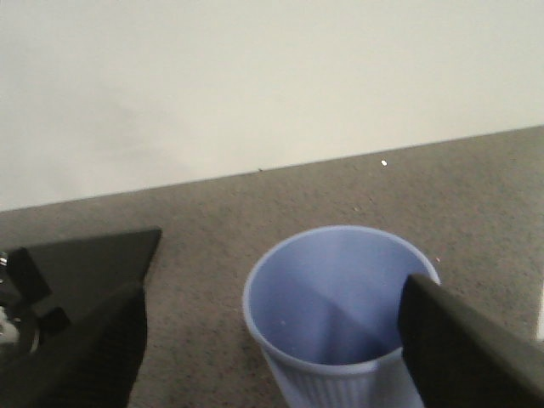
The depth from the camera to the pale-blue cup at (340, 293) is 22 centimeters.
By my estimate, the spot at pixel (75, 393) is 7 centimeters from the camera.
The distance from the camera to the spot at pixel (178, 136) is 51 centimeters.
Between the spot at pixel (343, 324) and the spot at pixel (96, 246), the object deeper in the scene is the spot at pixel (96, 246).
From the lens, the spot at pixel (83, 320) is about 9 centimeters away.
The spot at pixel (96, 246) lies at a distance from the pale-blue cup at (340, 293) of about 30 centimeters.
